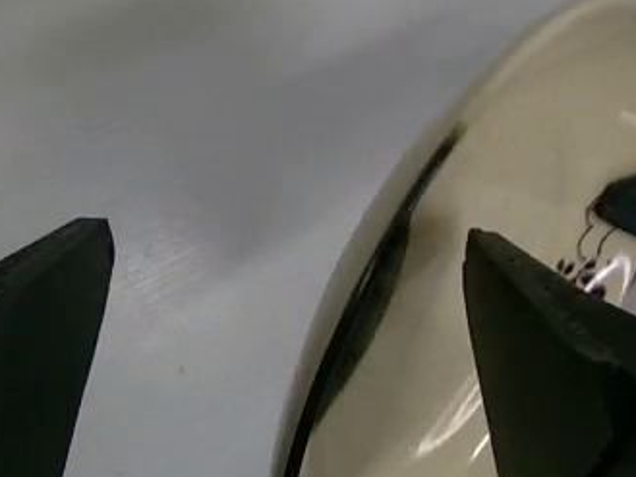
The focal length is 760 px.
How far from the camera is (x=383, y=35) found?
0.461 metres

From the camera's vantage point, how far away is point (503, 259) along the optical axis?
4.83 inches

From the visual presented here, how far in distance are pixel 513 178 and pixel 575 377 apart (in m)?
0.098

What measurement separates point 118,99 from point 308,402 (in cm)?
26.1

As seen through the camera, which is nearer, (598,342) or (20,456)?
(598,342)

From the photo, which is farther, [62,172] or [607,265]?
[62,172]

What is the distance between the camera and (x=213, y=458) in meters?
0.438

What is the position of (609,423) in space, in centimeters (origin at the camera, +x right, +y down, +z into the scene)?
(2.9, 1.8, 7.8)

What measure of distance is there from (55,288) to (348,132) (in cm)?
34.7

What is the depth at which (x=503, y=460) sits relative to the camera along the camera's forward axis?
123mm

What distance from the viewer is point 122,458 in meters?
0.400

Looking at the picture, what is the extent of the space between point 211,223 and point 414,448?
24.1cm

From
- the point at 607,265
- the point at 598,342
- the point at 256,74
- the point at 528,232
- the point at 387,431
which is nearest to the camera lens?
the point at 598,342

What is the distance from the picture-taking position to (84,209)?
14.10 inches

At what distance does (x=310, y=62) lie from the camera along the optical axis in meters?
0.428

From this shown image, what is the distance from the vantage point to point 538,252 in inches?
7.97

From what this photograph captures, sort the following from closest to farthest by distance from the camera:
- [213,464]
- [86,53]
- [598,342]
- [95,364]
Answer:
[598,342] < [86,53] < [95,364] < [213,464]

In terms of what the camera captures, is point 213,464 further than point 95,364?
Yes

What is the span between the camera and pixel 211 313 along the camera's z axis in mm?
417

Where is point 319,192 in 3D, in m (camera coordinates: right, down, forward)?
(0.001, -0.028, 0.451)

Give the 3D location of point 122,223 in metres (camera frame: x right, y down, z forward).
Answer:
(-0.095, -0.008, 0.372)

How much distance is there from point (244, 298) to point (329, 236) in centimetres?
6.8
